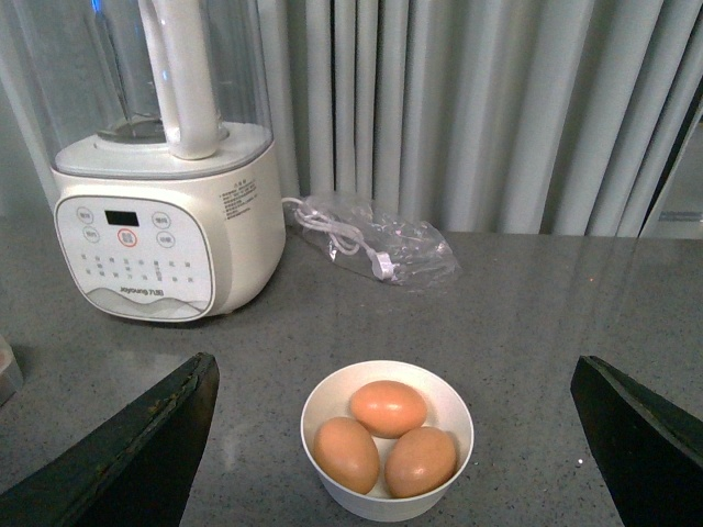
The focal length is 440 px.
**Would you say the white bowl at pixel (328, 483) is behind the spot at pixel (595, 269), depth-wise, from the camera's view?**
no

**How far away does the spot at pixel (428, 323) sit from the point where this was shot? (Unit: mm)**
Estimated at 473 millimetres.

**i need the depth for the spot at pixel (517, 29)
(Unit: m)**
Roughly 0.543 metres.

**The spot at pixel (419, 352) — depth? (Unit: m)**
Somewhere near 0.432 metres.

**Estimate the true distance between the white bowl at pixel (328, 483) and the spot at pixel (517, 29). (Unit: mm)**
Looks like 559 millimetres.

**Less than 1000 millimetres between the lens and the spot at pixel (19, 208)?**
yes

